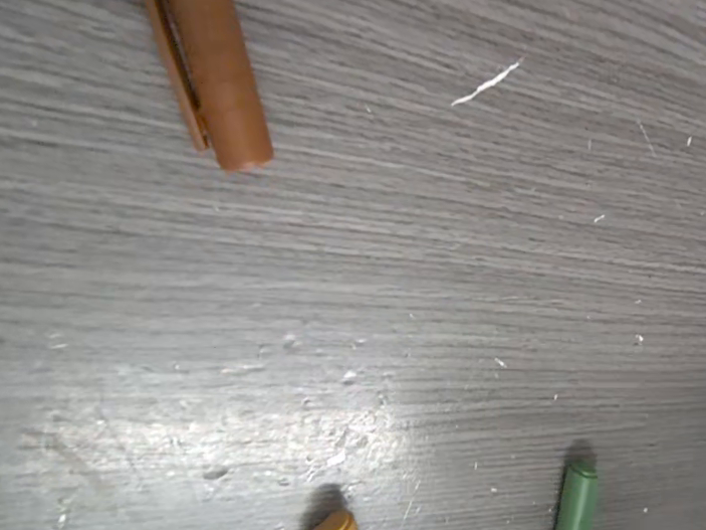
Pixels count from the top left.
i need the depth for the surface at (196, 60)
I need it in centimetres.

15.9 cm

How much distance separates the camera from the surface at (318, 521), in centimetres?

22.0 cm

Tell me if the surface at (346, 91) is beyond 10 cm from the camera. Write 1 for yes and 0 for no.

1

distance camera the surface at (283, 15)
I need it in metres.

0.172 m

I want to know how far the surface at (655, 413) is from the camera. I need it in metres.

0.256 m

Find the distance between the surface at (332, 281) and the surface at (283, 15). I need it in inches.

2.6 in

